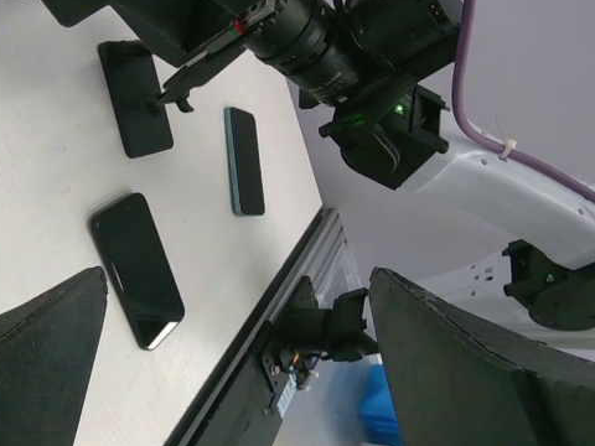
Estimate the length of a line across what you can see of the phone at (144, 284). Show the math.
Real size ≈ 14.7 cm
Endpoints: (114, 203), (164, 338)
Apparent size = √((164 - 114)² + (338 - 203)²) = 144 px
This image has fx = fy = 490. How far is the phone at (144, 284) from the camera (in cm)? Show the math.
Distance from the camera = focal length · real size / apparent size = 490 · 14.7 / 144 = 50.0 cm
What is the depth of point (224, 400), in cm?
57.5
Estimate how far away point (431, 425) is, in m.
0.10
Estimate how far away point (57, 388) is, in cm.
10.9
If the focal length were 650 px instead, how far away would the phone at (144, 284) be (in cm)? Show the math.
Distance from the camera = focal length · real size / apparent size = 650 · 14.7 / 144 = 66.4 cm
